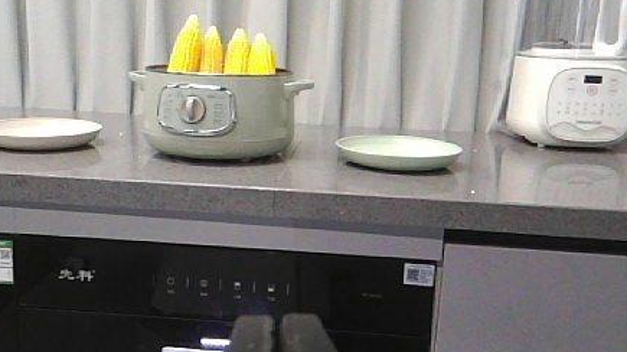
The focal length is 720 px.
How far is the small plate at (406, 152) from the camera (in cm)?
109.8
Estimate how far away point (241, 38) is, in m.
1.23
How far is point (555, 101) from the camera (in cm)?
128.3
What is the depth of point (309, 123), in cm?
155.5
